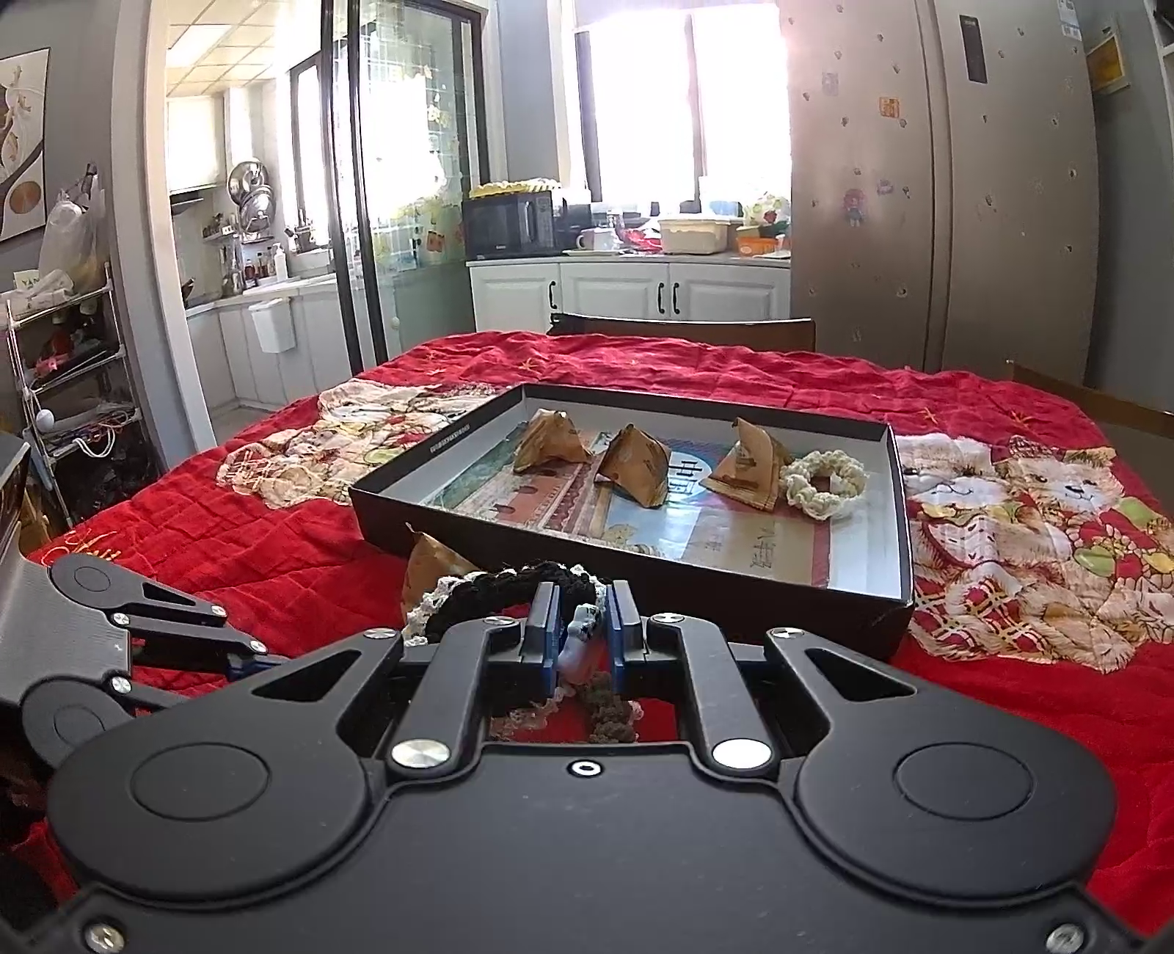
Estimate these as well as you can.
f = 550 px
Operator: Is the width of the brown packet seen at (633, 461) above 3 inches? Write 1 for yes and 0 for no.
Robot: 0
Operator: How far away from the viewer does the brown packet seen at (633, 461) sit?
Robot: 13.9 inches.
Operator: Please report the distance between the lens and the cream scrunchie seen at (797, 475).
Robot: 13.5 inches.
